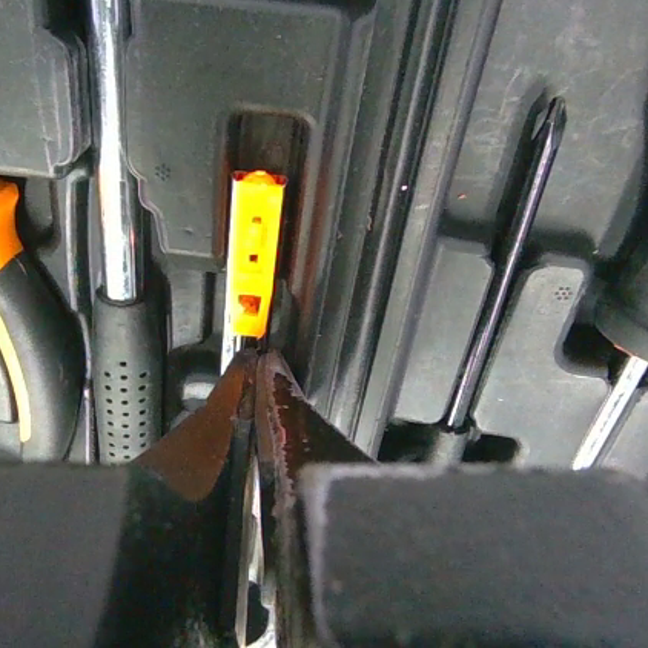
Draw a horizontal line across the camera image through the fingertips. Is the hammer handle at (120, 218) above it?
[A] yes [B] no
[A] yes
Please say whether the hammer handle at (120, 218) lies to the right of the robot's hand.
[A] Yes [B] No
[B] No
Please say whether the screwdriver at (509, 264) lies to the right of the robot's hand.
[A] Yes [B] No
[A] Yes
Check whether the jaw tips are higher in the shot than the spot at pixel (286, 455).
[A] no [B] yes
[B] yes
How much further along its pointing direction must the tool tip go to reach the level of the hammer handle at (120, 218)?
17 millimetres
